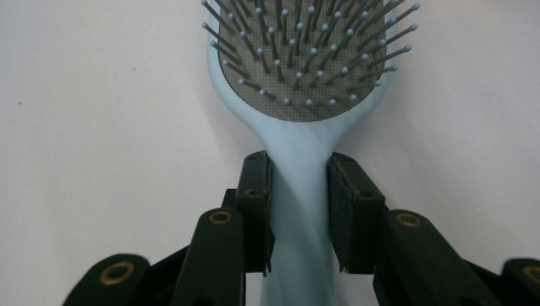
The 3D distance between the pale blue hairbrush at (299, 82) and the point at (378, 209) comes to 4.4 centimetres.
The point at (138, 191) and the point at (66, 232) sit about 3.7 centimetres from each other.
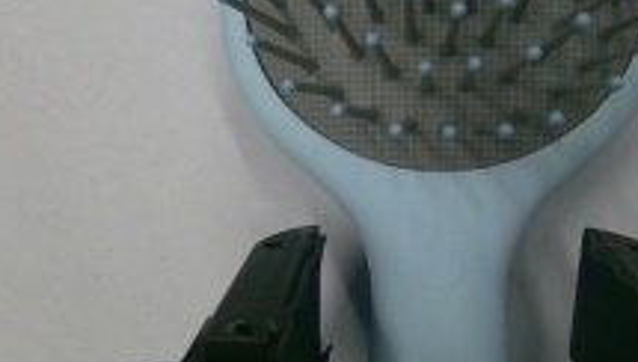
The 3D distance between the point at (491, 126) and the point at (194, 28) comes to 6.6 centimetres.
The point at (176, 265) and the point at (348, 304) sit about 3.2 centimetres from each other.
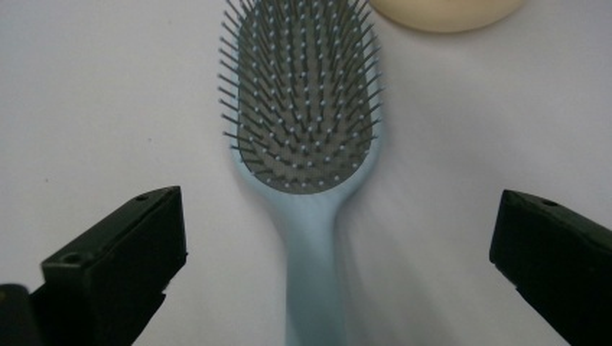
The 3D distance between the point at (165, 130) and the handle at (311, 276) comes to 11.0 centimetres.
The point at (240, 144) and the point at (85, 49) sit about 12.5 centimetres from each other.
